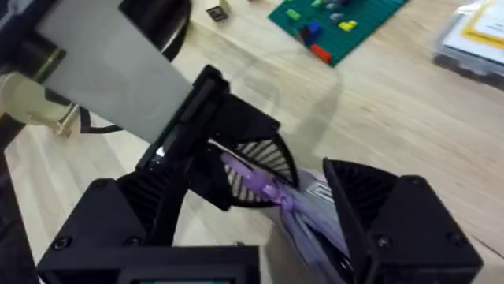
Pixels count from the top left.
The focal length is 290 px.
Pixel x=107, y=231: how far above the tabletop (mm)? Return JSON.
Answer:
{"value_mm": 259}
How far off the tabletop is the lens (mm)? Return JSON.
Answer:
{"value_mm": 325}
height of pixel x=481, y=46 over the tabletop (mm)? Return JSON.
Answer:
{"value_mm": 36}
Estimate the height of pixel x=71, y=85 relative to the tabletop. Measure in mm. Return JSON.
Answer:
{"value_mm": 251}
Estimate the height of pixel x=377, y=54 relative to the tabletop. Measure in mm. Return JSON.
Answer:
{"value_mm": 0}
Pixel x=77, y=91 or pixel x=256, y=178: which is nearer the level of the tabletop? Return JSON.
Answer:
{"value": "pixel x=256, y=178"}
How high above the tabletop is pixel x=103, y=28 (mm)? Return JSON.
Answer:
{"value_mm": 256}
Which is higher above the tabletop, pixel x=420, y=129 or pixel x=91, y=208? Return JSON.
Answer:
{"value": "pixel x=91, y=208"}
